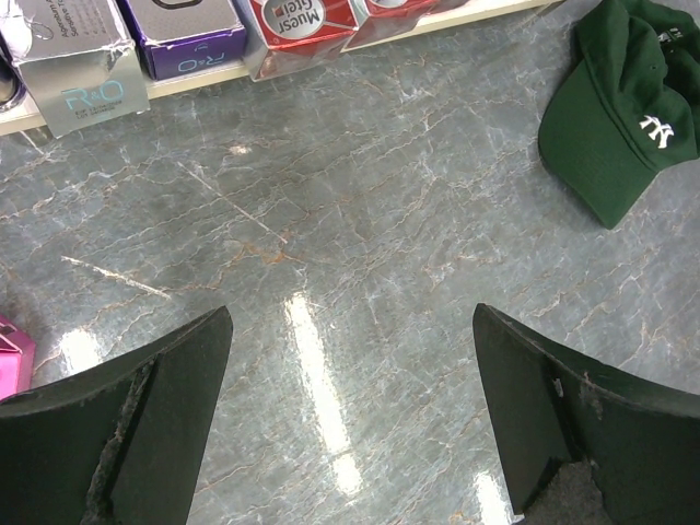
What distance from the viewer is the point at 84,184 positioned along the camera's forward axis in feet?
0.882

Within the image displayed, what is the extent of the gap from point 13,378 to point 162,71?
0.579 ft

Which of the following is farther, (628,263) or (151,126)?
(628,263)

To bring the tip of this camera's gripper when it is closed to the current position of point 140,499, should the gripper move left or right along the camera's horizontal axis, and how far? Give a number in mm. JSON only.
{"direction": "left", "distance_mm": 43}

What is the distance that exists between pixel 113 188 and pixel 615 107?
43.2cm

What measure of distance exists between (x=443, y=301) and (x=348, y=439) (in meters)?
0.138

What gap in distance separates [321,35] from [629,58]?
1.171ft

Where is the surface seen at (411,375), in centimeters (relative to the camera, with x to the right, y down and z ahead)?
(4.6, 9.3, 35.7)

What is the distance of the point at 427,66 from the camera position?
37.6cm

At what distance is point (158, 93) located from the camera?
235 mm

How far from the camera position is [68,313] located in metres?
0.263

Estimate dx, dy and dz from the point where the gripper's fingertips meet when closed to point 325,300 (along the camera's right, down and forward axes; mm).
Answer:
(-22, 9, 180)

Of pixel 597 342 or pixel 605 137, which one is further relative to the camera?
pixel 597 342

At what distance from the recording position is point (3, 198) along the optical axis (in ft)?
0.827

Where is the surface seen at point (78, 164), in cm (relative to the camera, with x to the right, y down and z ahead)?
(-17.6, -6.3, 26.8)

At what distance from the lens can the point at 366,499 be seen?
33.7cm

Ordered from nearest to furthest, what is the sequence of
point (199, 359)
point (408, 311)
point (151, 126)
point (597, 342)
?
point (199, 359) → point (151, 126) → point (408, 311) → point (597, 342)

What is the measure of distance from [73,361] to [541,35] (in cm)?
49.7

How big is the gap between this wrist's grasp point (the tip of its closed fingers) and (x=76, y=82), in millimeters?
160

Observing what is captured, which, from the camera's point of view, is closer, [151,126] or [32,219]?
[32,219]

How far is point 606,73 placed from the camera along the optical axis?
0.405m

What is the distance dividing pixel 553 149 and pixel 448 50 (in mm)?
138

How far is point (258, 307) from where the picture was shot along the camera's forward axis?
0.309 metres

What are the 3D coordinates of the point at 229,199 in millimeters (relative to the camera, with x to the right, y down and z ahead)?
(-90, -46, 304)

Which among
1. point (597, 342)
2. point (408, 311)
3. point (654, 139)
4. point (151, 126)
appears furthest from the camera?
point (597, 342)

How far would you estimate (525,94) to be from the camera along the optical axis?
42.1 centimetres

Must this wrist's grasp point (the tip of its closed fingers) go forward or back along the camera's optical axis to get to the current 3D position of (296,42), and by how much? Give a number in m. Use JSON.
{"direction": "forward", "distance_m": 0.071}
